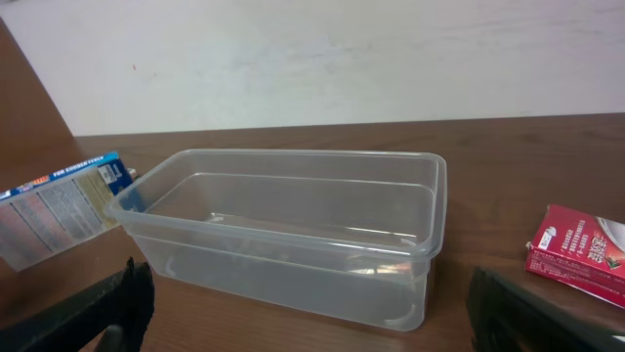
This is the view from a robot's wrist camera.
By my estimate, the container at [237, 200] is 40.4 cm from the camera.
The Euclidean distance from the container at [237, 200] to the red box at [576, 257] measures 34.1 cm.
The container at [237, 200] is roughly 15.4 cm across.
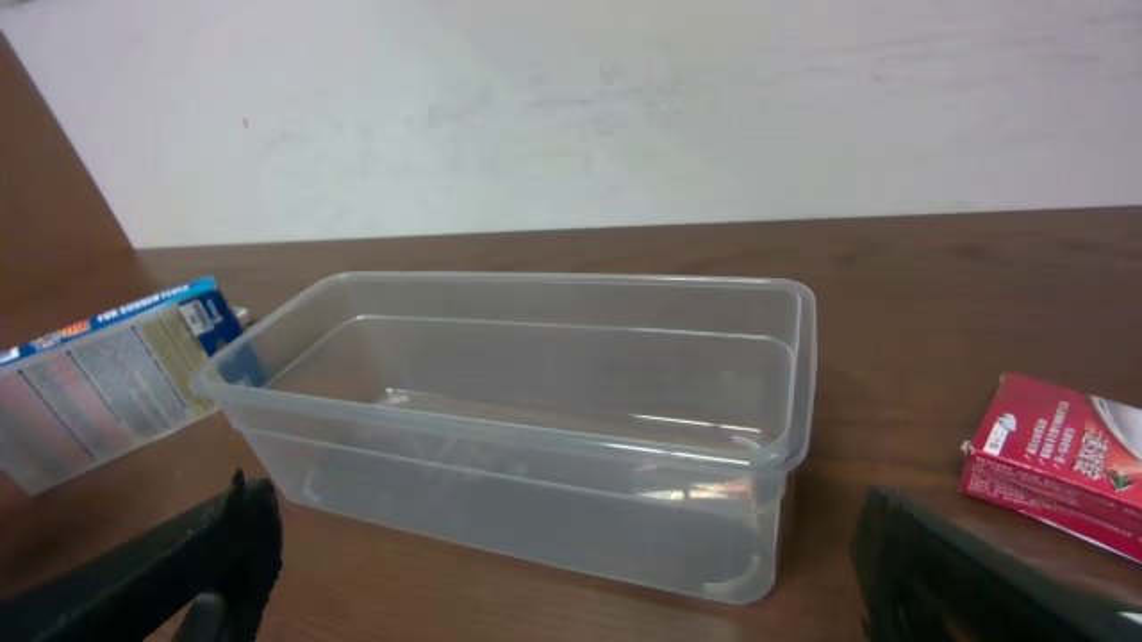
By my estimate, the container at [457, 375] is 40.3 cm from the camera.
The Euclidean distance from the red box at [1053, 466] to the container at [457, 375] measures 32.6 cm.
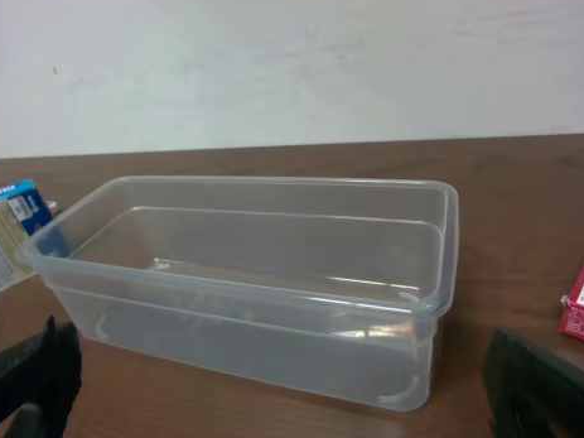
By my estimate, the container at [298, 246] is 36.2 cm from the camera.
